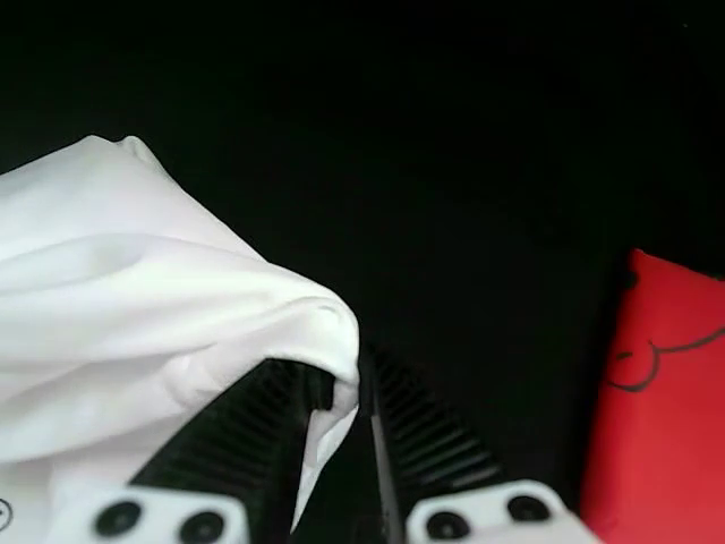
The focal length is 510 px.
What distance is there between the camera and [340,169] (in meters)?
0.22

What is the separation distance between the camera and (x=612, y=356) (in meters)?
0.23

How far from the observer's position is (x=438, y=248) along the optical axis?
0.23 m

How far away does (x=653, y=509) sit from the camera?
0.21m

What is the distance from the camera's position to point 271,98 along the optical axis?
220mm

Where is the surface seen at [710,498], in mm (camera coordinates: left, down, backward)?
(-151, 100, -218)

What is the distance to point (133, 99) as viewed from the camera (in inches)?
8.44

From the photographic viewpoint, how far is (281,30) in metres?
0.22

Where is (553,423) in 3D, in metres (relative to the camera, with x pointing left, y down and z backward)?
(-0.089, 0.072, -0.234)

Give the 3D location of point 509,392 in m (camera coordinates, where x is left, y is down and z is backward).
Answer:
(-0.069, 0.058, -0.232)

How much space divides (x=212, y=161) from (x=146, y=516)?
167 mm

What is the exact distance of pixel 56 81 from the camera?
0.692 ft

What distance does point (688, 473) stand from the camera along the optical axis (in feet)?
0.71

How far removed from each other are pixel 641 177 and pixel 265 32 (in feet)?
0.59

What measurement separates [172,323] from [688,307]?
0.694ft

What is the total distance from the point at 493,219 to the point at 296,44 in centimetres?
11.5

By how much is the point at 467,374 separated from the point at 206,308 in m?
0.13

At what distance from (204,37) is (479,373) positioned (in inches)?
7.38
